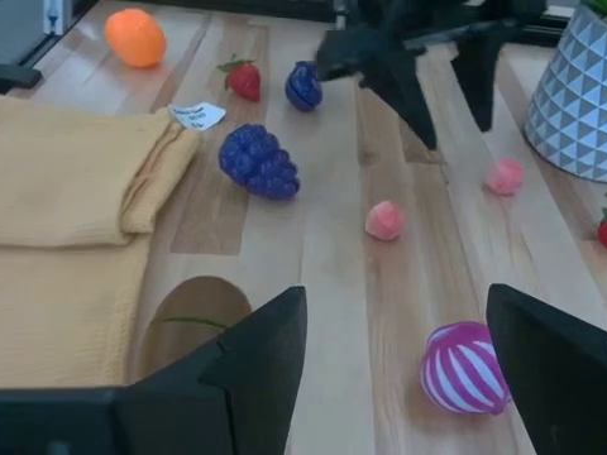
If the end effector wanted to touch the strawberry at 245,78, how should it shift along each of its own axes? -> 120 millimeters left, then 54 millimeters up, then 326 millimeters forward
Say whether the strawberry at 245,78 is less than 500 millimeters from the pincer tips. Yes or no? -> yes
